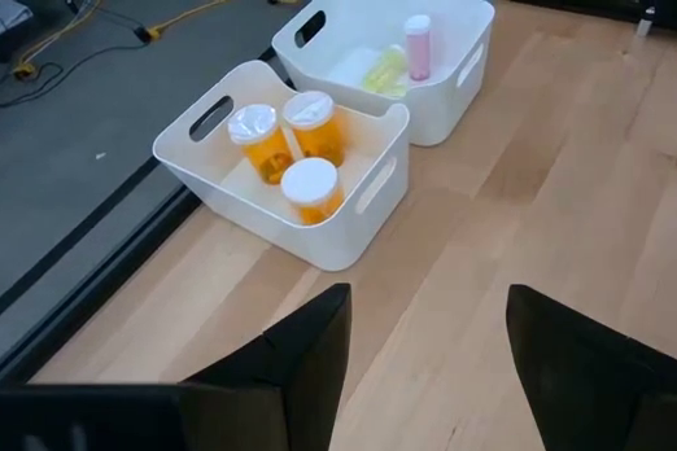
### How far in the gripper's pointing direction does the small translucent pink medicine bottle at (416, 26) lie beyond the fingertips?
Close to 15.1 inches.

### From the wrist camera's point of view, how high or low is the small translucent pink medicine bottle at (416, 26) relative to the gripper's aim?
4.4 inches up.

